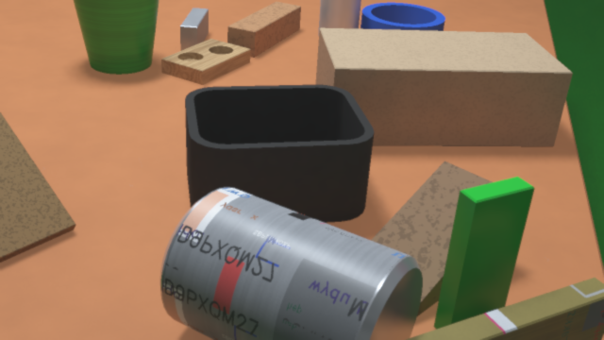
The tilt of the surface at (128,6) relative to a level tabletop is 81 deg.
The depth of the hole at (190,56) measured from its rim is 7 millimeters.
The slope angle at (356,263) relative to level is 10 deg.
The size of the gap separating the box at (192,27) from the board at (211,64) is 9 millimeters.
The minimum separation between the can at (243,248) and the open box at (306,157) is 51 millimeters.
